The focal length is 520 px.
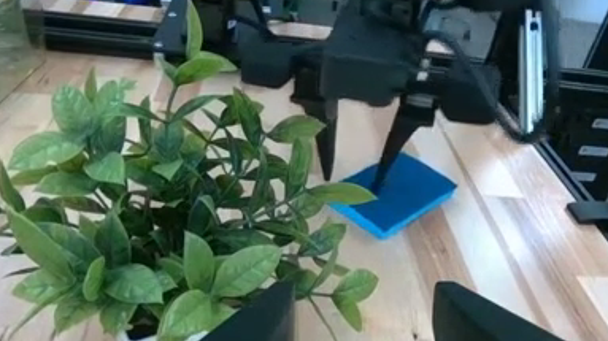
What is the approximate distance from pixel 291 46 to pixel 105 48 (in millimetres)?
291

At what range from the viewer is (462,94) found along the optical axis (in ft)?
1.177

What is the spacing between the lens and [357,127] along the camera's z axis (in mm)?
534

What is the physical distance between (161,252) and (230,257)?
1.29 inches

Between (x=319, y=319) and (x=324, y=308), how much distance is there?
0.034 feet

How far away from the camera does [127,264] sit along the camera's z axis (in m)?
0.178

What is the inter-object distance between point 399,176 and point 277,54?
14.6 centimetres

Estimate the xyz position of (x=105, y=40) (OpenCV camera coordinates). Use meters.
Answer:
(-0.221, -0.144, 0.597)

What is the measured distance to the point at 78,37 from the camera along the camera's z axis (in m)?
0.594

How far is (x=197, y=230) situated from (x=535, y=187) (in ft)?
1.253

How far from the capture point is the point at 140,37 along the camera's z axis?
61.4cm

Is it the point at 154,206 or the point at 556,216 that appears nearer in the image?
the point at 154,206

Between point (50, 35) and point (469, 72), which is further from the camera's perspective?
point (50, 35)

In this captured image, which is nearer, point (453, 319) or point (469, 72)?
point (453, 319)

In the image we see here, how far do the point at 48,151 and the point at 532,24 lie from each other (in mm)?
558

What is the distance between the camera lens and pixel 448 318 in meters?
0.093

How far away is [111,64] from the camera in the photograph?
1.921ft

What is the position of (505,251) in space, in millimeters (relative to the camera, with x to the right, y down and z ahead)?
(158, 63, 393)

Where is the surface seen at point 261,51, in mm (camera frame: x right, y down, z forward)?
(-32, -89, 401)

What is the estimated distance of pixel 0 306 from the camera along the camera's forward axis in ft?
0.967

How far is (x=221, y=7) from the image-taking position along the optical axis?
59.5cm

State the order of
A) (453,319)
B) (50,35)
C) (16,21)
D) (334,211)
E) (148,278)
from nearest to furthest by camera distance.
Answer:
(453,319) < (148,278) < (334,211) < (16,21) < (50,35)

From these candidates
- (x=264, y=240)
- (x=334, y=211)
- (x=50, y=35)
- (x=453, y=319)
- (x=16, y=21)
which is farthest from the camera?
(x=50, y=35)
